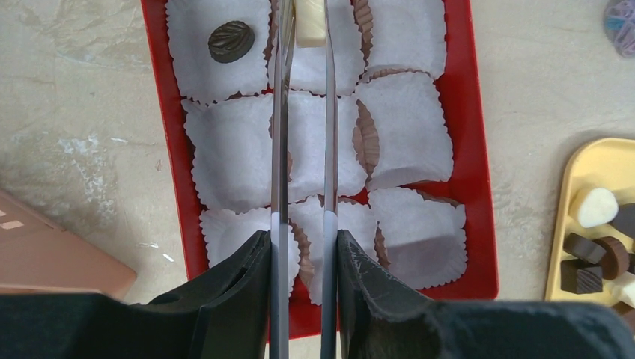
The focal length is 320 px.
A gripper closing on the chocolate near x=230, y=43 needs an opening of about 3.4 cm.
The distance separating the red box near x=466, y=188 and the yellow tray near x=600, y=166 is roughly 13.9 cm.
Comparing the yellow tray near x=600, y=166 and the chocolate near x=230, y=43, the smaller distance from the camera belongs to the chocolate.
